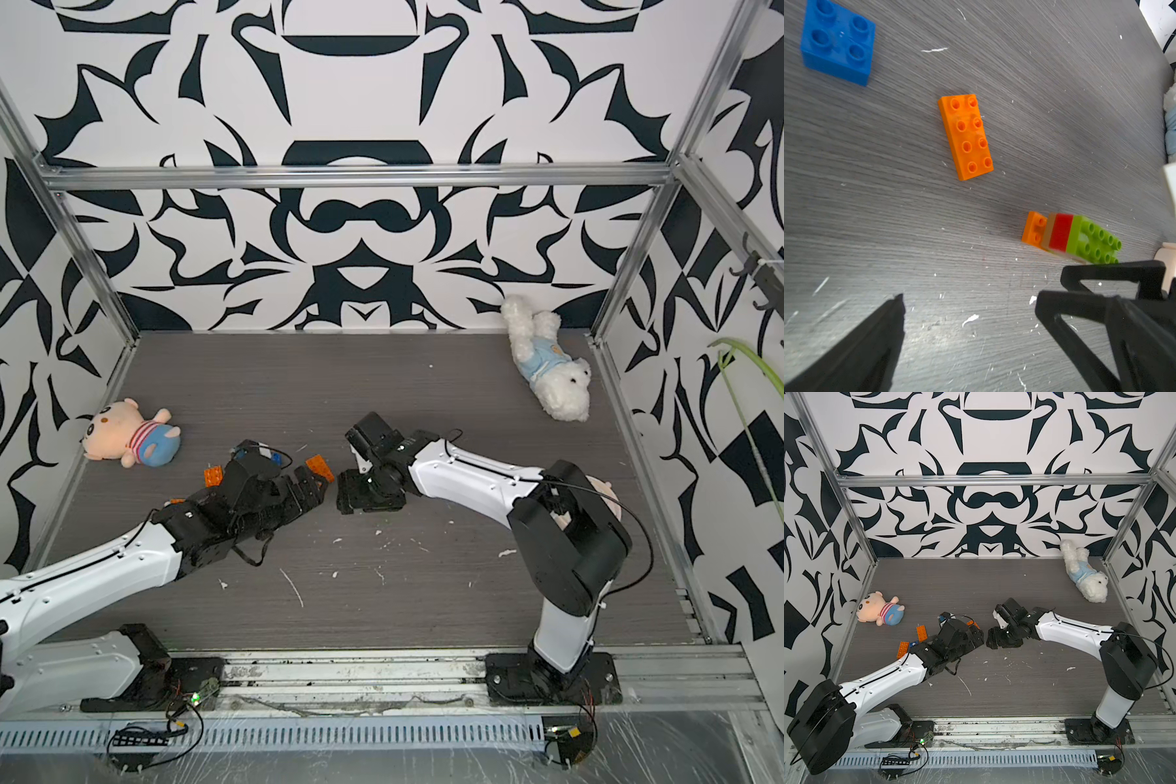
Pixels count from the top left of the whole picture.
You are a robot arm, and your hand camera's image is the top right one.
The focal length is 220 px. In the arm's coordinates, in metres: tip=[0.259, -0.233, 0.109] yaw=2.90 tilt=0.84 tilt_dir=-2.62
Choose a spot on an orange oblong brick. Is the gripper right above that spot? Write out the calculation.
Orange oblong brick: at (965, 136)
Spot straight below the gripper: (924, 267)
Error right in the image ≈ 0.027 m
Error up in the image ≈ 0.097 m
Image right, in the arm's axes = (cos(yaw), sin(yaw)) = (cos(2.90), sin(2.90)) = (-0.971, 0.239)
Image up, in the arm's axes = (-sin(yaw), cos(yaw)) = (-0.239, -0.971)
Move = error right × image right + error up × image up = 0.027 × (-0.971, 0.239) + 0.097 × (-0.239, -0.971) = (-0.049, -0.088) m
New position = tip + move = (0.259, -0.233) + (-0.049, -0.088) = (0.210, -0.321) m
Length of the move = √((-0.049)² + (-0.088)²) = 0.101 m
Lined up (within 0.02 m)? 0.101 ≥ 0.02, so no
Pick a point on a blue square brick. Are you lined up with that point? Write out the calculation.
Blue square brick: at (836, 41)
Spot straight below the gripper: (924, 267)
Error right in the image ≈ -0.060 m
Error up in the image ≈ 0.130 m
Image right, in the arm's axes = (cos(yaw), sin(yaw)) = (cos(2.90), sin(2.90)) = (-0.971, 0.239)
Image up, in the arm's axes = (-sin(yaw), cos(yaw)) = (-0.239, -0.971)
Move = error right × image right + error up × image up = -0.060 × (-0.971, 0.239) + 0.130 × (-0.239, -0.971) = (0.027, -0.141) m
New position = tip + move = (0.259, -0.233) + (0.027, -0.141) = (0.286, -0.374) m
Length of the move = √(0.027² + (-0.141)²) = 0.144 m
Lined up (within 0.02 m)? 0.144 ≥ 0.02, so no
